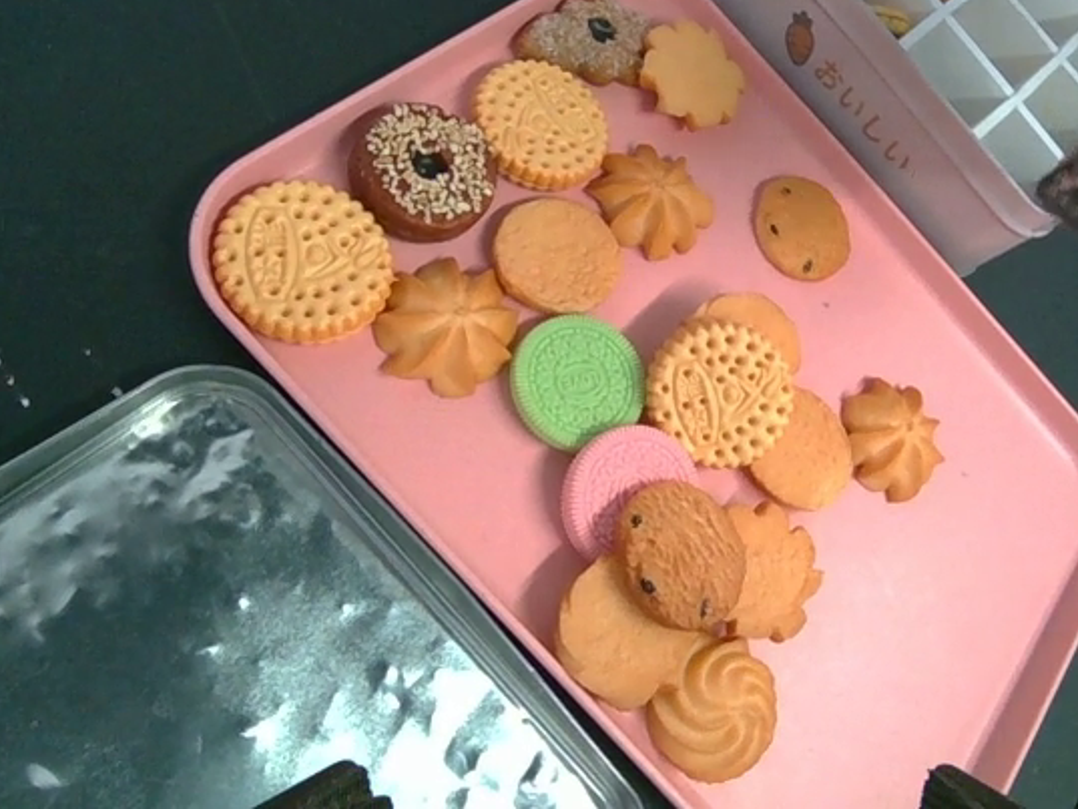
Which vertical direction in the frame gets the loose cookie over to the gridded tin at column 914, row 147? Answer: up
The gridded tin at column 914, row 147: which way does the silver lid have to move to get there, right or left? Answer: right
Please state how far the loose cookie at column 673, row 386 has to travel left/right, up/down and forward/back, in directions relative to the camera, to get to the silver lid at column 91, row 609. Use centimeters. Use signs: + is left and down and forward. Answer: (14.1, 5.0, -6.6)
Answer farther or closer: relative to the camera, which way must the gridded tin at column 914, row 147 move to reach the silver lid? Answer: closer
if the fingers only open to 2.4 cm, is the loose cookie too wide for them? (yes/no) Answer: yes
